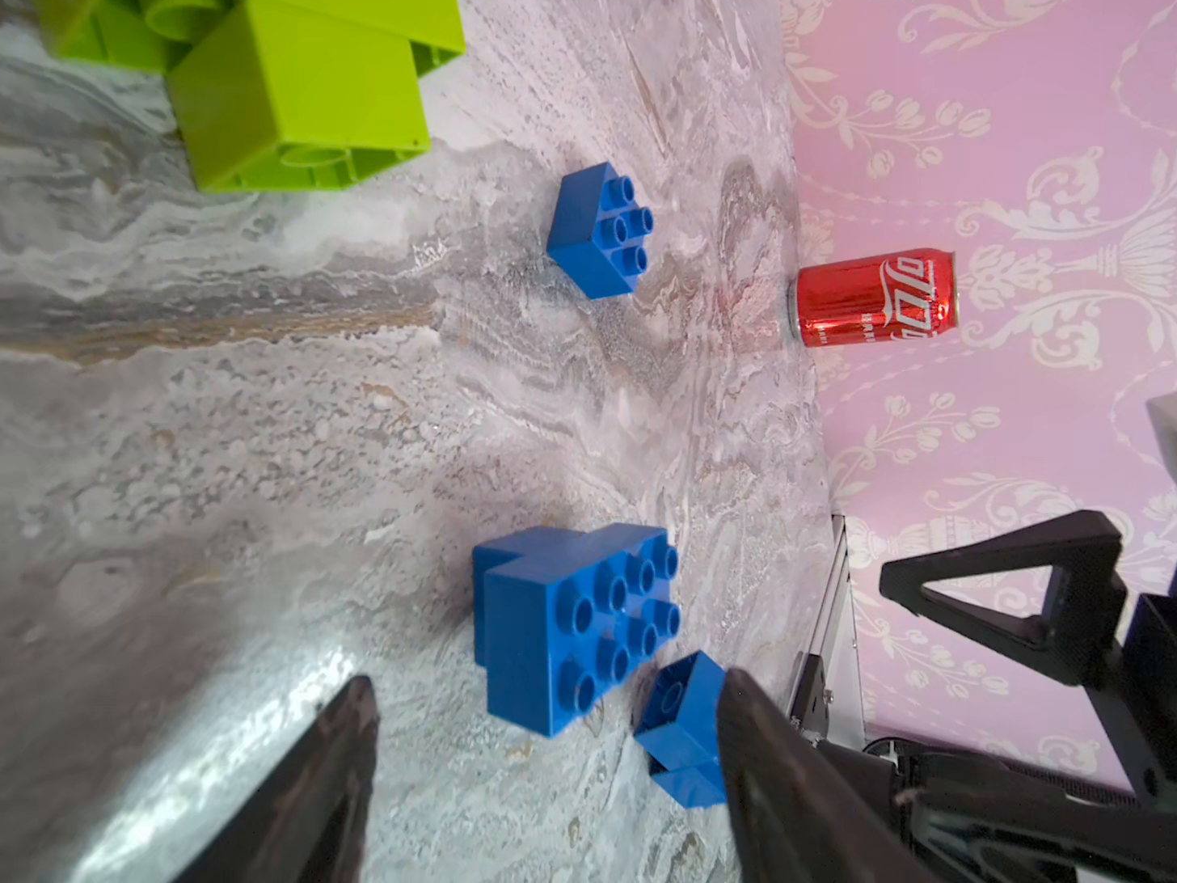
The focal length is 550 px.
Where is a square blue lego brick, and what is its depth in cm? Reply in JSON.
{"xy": [601, 224], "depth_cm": 18.3}
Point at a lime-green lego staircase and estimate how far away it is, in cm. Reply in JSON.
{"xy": [294, 15], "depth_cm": 8.5}
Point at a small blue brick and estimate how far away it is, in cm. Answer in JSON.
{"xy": [677, 733], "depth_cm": 21.2}
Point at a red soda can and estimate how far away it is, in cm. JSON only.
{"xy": [876, 298], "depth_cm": 42.2}
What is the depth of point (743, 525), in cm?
35.3
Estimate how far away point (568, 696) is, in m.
0.120
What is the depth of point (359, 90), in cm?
9.4
